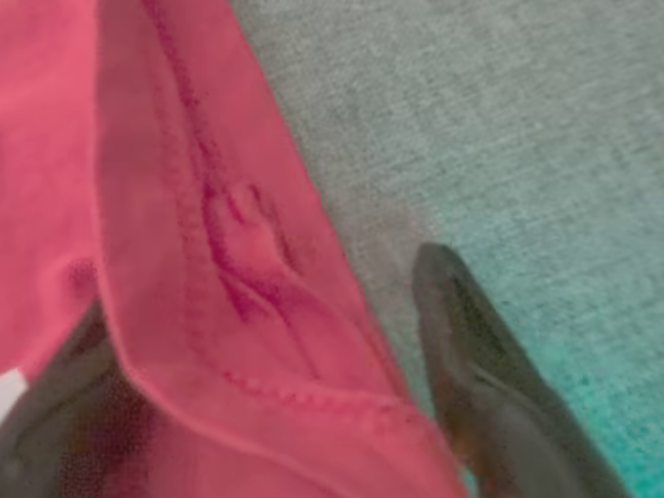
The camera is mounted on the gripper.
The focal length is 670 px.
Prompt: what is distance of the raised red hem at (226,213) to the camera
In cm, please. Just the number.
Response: 9.9

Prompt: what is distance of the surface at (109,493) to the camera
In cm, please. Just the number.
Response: 8.5

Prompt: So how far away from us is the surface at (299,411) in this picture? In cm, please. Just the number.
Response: 8.5

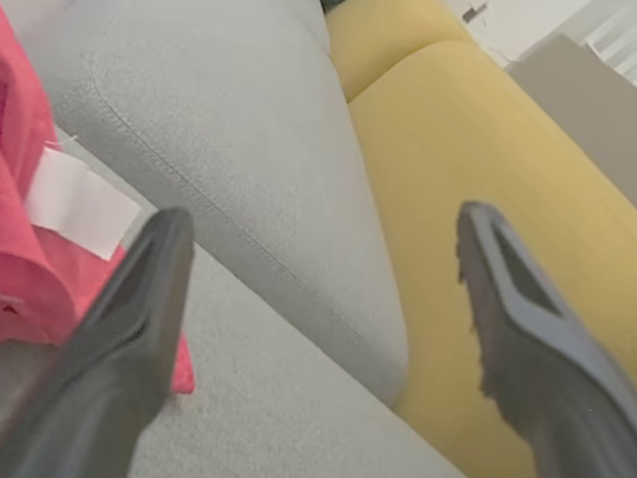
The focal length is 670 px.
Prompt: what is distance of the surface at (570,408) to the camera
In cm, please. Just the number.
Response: 7.3

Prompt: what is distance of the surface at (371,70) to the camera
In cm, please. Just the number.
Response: 179.7

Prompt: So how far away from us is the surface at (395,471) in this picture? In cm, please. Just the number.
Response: 52.4

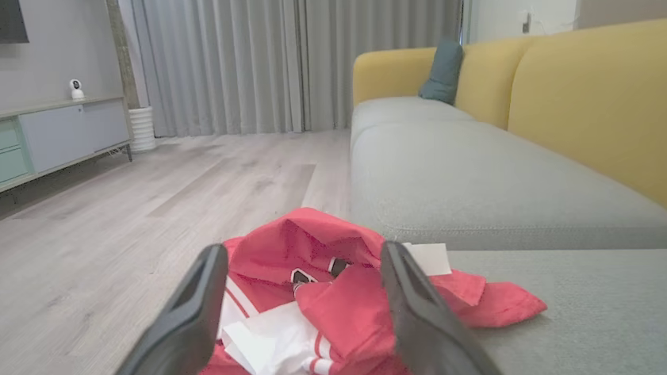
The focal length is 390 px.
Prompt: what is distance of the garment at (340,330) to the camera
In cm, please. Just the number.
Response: 23.3

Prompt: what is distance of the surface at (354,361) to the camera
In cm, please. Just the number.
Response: 22.2

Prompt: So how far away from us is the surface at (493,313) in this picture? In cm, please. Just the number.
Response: 34.6

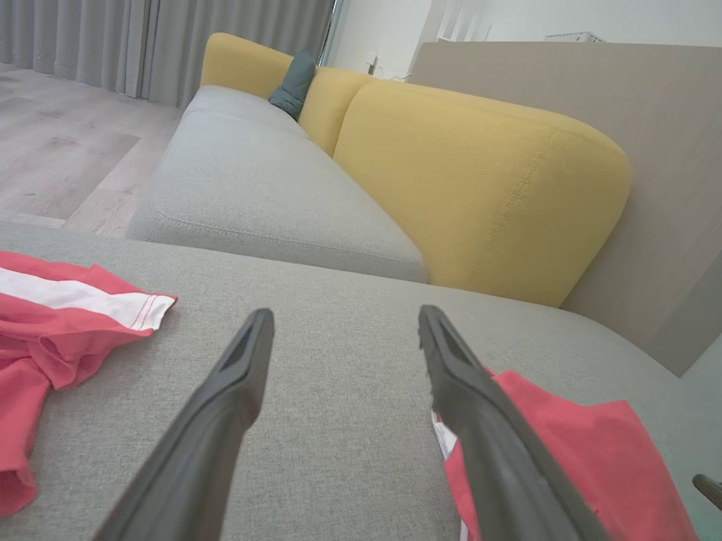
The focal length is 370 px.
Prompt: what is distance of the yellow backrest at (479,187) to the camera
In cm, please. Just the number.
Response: 74.3

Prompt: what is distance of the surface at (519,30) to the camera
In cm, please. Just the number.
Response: 157.1

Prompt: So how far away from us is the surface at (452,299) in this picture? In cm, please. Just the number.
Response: 52.2

